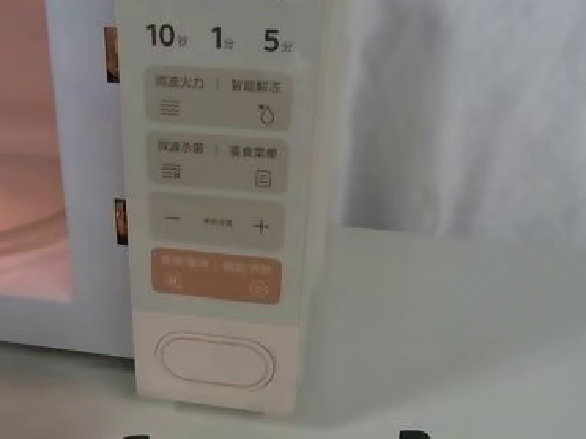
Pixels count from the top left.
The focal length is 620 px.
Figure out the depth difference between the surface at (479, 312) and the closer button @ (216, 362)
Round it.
14 cm
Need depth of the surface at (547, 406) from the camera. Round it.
35 cm
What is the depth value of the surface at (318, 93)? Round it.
24 cm
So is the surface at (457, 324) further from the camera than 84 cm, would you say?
no
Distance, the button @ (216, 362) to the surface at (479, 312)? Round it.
21 cm
